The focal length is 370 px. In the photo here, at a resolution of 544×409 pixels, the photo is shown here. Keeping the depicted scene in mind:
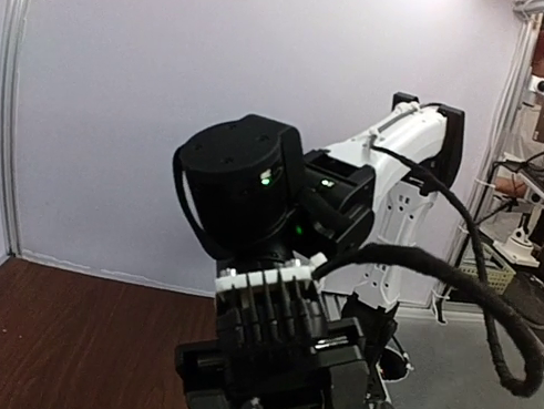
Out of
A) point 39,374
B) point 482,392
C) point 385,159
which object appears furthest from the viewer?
point 482,392

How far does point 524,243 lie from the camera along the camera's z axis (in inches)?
46.39

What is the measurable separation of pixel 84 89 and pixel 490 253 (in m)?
1.193

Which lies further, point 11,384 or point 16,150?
point 16,150

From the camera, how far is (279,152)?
0.204 meters

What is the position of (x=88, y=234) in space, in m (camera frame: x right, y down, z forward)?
(-0.406, 0.060, 0.753)

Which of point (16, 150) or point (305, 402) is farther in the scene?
point (16, 150)

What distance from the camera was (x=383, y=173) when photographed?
32.1 centimetres

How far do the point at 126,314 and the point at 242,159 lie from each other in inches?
21.46

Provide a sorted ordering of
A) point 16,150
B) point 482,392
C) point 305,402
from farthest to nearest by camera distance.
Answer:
point 16,150 → point 482,392 → point 305,402

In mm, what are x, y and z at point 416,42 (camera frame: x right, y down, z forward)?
(263, -310, 622)

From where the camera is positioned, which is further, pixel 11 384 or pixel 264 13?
pixel 264 13

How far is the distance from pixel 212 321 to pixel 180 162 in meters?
0.517

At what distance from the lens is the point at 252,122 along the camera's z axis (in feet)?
0.729

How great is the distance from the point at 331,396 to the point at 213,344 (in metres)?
0.064

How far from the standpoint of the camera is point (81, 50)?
62.8 cm

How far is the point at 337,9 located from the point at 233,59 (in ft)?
0.684

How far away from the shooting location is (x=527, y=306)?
4.844 ft

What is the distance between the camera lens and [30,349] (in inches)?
19.04

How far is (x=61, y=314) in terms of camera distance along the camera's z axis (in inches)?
22.89

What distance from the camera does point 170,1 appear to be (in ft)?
1.979

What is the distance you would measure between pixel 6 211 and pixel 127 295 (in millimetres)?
366

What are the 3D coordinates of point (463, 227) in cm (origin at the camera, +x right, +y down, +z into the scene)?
(41.5, 4.8, 73.4)
